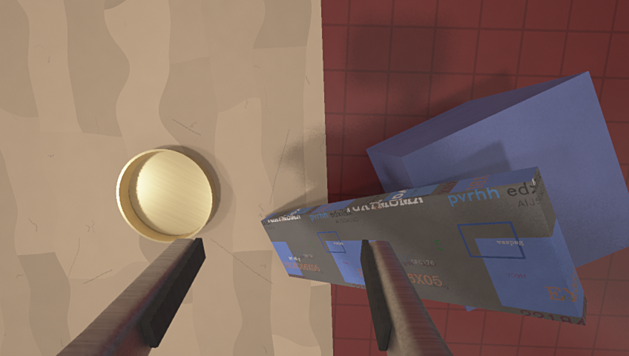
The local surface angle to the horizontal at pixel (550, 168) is 0 deg.
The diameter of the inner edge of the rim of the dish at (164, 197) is 0.062 meters.
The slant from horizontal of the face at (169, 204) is 0 deg.
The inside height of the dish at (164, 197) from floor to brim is 0.008 meters.
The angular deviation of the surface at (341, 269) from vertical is 44 deg.
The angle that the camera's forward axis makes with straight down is 8 deg.
